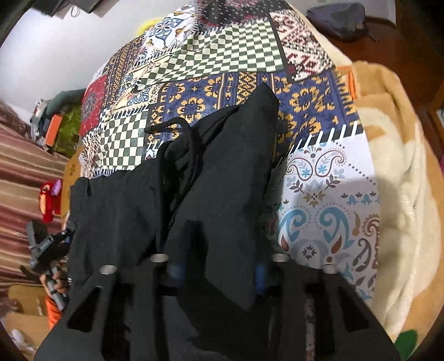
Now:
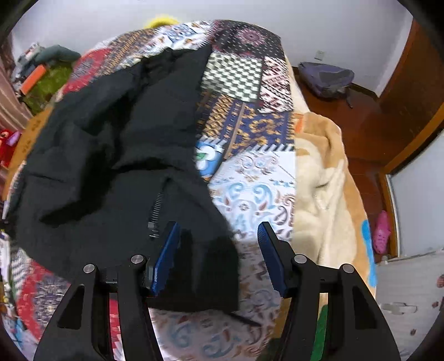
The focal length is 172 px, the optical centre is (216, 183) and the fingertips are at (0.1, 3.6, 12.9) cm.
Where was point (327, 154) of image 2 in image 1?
[400, 123]
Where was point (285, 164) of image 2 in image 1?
[357, 161]
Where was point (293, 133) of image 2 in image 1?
[351, 102]
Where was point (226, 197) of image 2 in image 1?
[284, 237]
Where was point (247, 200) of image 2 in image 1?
[314, 239]
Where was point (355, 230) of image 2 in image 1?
[440, 228]
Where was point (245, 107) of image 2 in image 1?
[275, 79]
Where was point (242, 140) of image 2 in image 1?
[287, 128]
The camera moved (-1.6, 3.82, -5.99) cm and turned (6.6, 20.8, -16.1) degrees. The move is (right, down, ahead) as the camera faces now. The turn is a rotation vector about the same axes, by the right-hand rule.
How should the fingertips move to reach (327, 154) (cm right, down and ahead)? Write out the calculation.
Same point in image 1: (400, 123)
Lens distortion: too large to triangulate
Depth: about 19.4 cm
Right of the camera: about 14.8 cm
Down from the camera: about -3.9 cm
From the fingertips = (right, down, depth) - fingertips = (14.8, -3.9, 19.4) - (0.1, 3.6, 12.9) = (14.7, -7.5, 6.5) cm
Between the fingers? no
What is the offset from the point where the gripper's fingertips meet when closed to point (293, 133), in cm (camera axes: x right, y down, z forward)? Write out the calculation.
Same point in image 1: (351, 102)
Lens distortion: large, but it has little effect on this depth
Without the rotation = (351, 102) rotated by (-6.6, -20.8, 16.1) degrees = (278, 161)
Shift in y = 161 - 133 = 28 px
Pixels from centre = 161 - 183 = -22 px
Depth = (focal length * move down - pixels from centre * move ahead) / shift = (172 * 3.82 - (-22) * (-5.99)) / 28 = (657.04 - 131.78) / 28 = 525.26 / 28 = 18.8 cm
Right of the camera: about 9.3 cm
Down from the camera: about -6.1 cm
From the fingertips = (right, down, depth) - fingertips = (9.3, -6.1, 18.8) - (0.1, 3.6, 12.9) = (9.2, -9.7, 5.9) cm
Between the fingers? no
